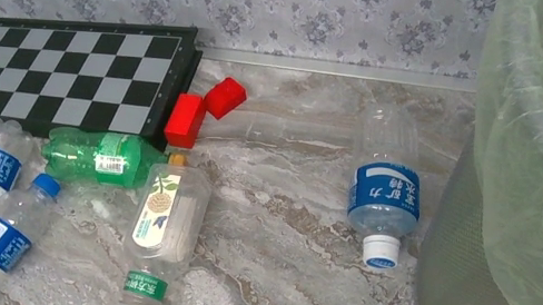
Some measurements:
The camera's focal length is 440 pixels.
**Question:** If the white cap at pixel (379, 247) were pushed sideways toward the image's nearest edge, would it go left or right?
**Answer:** Right

**Question:** Would the white cap at pixel (379, 247) appear on the right or left if this photo were shown unmirrored?
**Answer:** Right

**Question:** Would a gripper nudging the blue Pocari Sweat label at pixel (382, 183) straight to the image's vertical midline push it right or left?
**Answer:** Left

